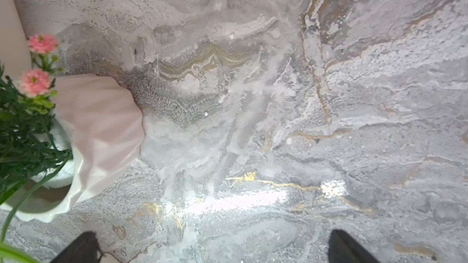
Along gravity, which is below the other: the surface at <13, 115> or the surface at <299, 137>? The surface at <299, 137>.
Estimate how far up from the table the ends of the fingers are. 0.12 m.
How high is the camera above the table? 0.20 m.
